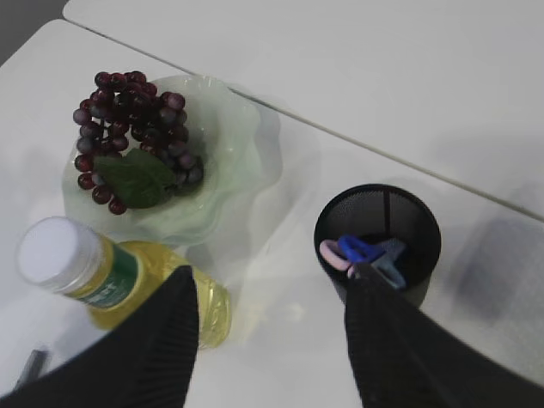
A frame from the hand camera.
1. Depth comparison between point (167, 302) and point (295, 46): which is farther?
A: point (295, 46)
B: point (167, 302)
A
2. dist point (295, 46) to point (333, 356)?
A: 0.364m
B: 0.084m
C: 0.137m
D: 0.223m
A
3. Between point (480, 384) and point (473, 337), how much farther out is the latter?
A: 0.137m
B: 0.269m
C: 0.378m
D: 0.192m
B
4. Does the camera see point (435, 386) at a greater distance than point (333, 356)?
A: Yes
B: No
B
5. Not the pixel distance, the real one: how far is point (480, 384) from point (473, 337)?
A: 0.307m
B: 0.203m
A
6. Does point (251, 61) lie beyond 0.39m of the camera?
A: Yes
B: No
A
